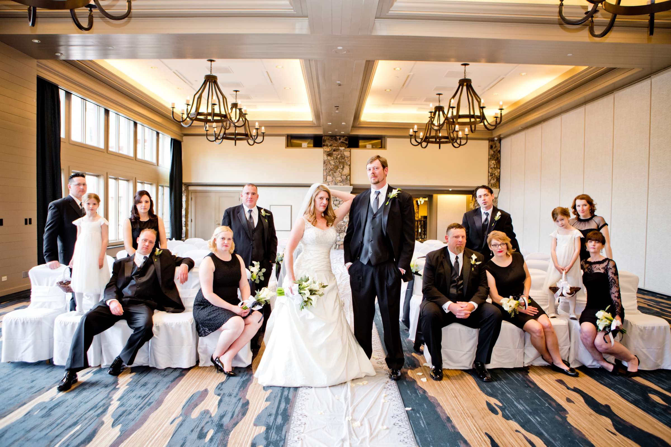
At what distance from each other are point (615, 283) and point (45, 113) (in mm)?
8519

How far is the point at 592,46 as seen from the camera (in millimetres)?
5242

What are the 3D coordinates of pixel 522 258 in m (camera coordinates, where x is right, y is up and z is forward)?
(1.81, -0.34, 3.59)

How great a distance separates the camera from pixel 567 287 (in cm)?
352

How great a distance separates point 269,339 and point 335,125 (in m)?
8.88

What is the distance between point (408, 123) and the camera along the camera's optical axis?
11.8m

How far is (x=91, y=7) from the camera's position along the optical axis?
368cm

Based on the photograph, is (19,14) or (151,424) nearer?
(151,424)

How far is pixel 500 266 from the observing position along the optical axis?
350 centimetres

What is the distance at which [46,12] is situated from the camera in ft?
16.1

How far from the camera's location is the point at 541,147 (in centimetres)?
998

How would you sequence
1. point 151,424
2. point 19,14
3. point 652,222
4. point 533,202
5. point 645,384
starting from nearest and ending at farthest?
point 151,424 → point 645,384 → point 19,14 → point 652,222 → point 533,202

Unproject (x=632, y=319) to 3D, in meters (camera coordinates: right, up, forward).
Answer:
(2.68, -0.87, 3.34)

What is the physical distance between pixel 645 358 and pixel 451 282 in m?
1.83

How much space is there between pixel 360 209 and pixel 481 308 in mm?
1367

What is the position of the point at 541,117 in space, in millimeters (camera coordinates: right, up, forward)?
(5314, 2742, 9562)

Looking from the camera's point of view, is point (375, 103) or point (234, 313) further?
point (375, 103)

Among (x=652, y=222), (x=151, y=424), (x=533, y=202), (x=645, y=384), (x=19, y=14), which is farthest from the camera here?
(x=533, y=202)

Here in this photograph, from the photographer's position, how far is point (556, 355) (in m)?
3.26

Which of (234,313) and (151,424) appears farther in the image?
(234,313)

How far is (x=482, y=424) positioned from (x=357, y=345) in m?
1.09

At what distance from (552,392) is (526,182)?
9172 mm

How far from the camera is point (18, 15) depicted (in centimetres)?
505
